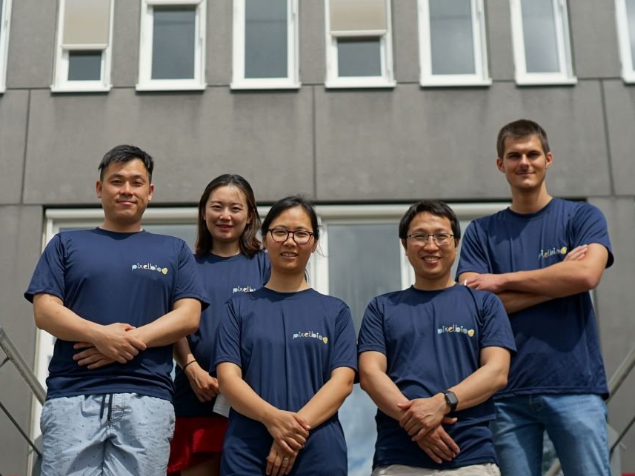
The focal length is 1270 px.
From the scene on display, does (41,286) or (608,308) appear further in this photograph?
(608,308)

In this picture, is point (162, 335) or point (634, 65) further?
point (634, 65)

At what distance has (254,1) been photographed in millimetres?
12461

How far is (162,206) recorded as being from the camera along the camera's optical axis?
11.6m

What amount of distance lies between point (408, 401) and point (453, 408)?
0.16m

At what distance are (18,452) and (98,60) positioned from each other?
3.83 m

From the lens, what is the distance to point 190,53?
40.3ft

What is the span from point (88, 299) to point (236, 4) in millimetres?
8041

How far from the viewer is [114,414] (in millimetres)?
4552

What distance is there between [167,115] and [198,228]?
22.1 ft

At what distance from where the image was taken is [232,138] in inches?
467

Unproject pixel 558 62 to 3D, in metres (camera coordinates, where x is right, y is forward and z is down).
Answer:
(2.32, 12.28, -1.70)

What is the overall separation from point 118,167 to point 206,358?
2.77ft

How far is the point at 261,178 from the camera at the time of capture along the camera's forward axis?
38.5ft

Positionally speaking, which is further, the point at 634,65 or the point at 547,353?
the point at 634,65

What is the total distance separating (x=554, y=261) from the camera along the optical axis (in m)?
4.98

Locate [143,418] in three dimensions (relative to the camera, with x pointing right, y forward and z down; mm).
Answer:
(-625, 4557, 647)

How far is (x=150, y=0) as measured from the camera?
40.6 feet

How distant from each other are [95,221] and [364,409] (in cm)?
301

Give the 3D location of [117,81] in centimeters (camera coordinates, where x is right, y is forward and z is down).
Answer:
(-192, 1202, -150)

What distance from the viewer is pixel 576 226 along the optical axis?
16.6 feet
